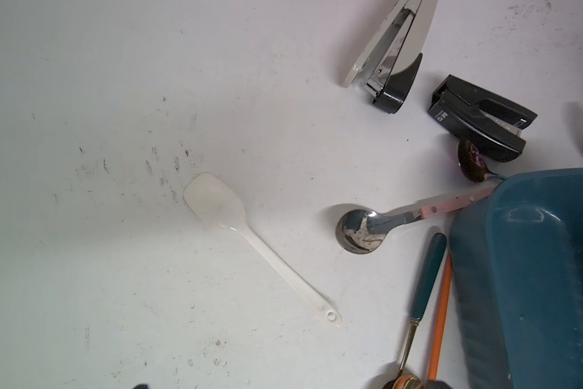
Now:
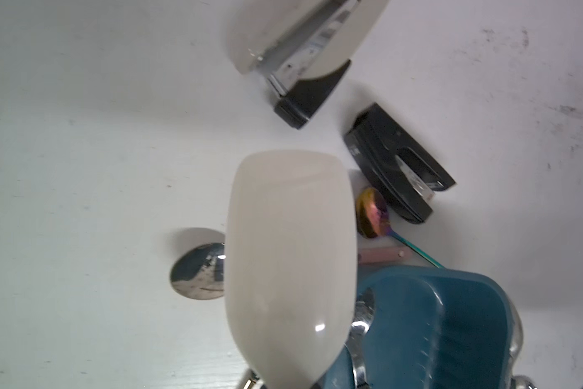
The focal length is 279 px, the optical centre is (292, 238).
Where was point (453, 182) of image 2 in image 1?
[535, 115]
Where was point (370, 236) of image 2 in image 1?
[476, 180]
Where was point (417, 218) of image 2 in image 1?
[513, 151]
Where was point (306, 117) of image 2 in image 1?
[401, 101]
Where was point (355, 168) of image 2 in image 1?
[444, 132]
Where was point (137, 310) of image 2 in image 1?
[309, 277]
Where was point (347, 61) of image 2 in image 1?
[419, 54]
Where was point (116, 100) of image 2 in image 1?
[267, 129]
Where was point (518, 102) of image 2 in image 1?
[561, 48]
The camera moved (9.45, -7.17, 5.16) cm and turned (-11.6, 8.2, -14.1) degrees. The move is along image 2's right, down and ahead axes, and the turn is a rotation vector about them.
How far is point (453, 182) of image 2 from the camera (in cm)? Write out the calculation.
In image 1: (535, 115)
Lens distortion: small, but non-square pixels can throw off triangulation
Depth by eye ≈ 24.4 cm
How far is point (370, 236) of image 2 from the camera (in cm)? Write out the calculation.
In image 1: (476, 180)
Lens distortion: small
Corrected for the turn = (476, 180) rotated by (11.6, -8.2, 14.1) degrees = (445, 167)
Disparity in x = 445 - 370 = 75 px
Pixels from centre = 445 - 292 = 153 px
Depth = (focal length × move right - pixels from centre × move ahead) / disparity = (279 × 9.45 - 153 × 5.16) / 75 = (2636.55 - 789.48) / 75 = 1847.07 / 75 = 24.6 cm
